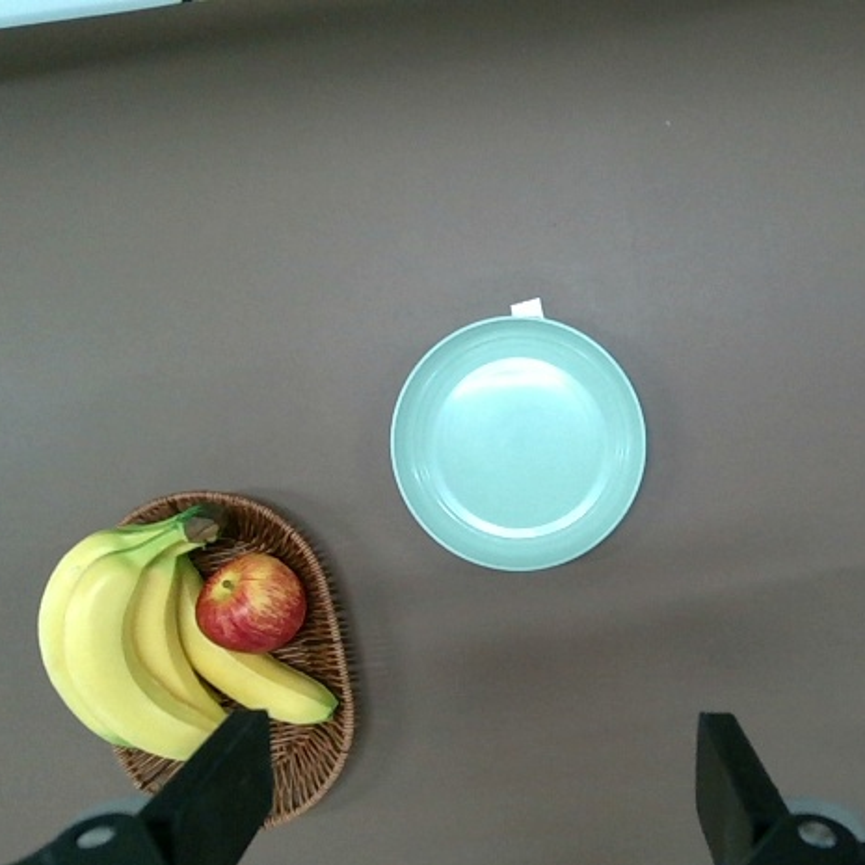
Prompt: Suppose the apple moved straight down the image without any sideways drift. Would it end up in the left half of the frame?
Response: yes

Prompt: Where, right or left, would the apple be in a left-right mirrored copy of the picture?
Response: right

